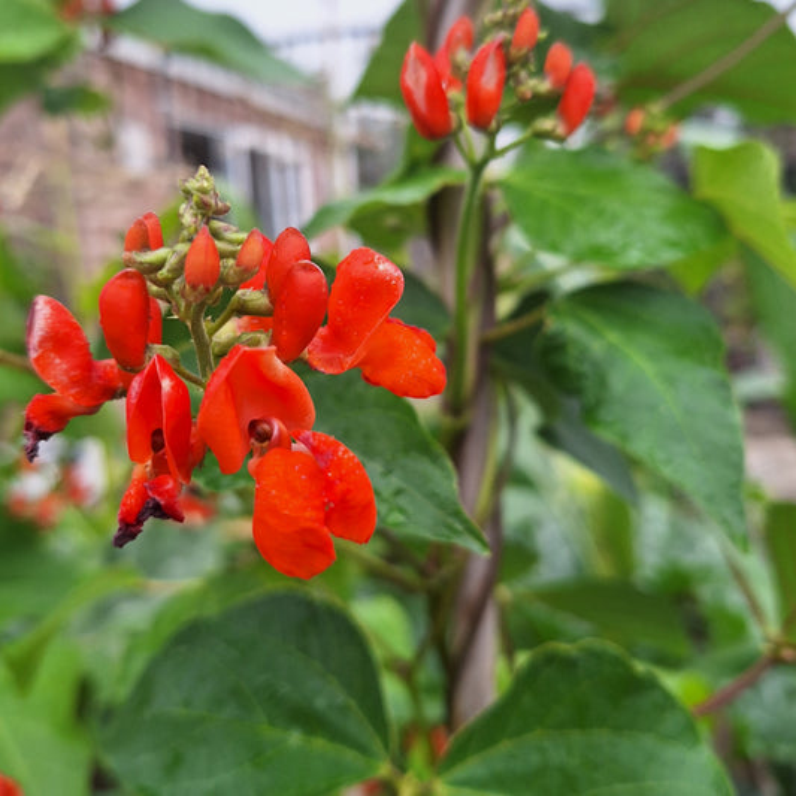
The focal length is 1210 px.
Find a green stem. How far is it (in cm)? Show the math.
Position in the image: (462, 285)
Endpoints: (456, 414), (492, 142)
Apparent span = sqrt((492 - 456)^2 + (414 - 142)^2) = 274 px
Physical span: about 5.1 cm
Depth = focal length * physical span / apparent span = 1210 * 5.1 / 274 = 22.5 cm
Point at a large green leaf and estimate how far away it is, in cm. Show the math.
Position in the image: (581, 735)
Endpoints: (456, 735), (698, 735)
Apparent span = 698 - 456 = 242 px
Physical span: about 4.2 cm
Depth = focal length * physical span / apparent span = 1210 * 4.2 / 242 = 21.0 cm
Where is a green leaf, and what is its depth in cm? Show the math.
Position in the image: (654, 387)
Endpoints: (580, 291), (744, 536)
Apparent span = sqrt((744 - 580)^2 + (536 - 291)^2) = 295 px
Physical span: about 5.2 cm
Depth = focal length * physical span / apparent span = 1210 * 5.2 / 295 = 21.3 cm
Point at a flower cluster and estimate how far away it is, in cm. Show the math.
Position in the image: (233, 375)
Endpoints: (36, 300), (436, 393)
Apparent span = sqrt((436 - 36)^2 + (393 - 300)^2) = 411 px
Physical span: about 5.2 cm
Depth = focal length * physical span / apparent span = 1210 * 5.2 / 411 = 15.3 cm
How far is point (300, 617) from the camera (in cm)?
22.5
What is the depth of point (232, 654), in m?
0.220
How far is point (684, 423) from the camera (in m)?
0.204
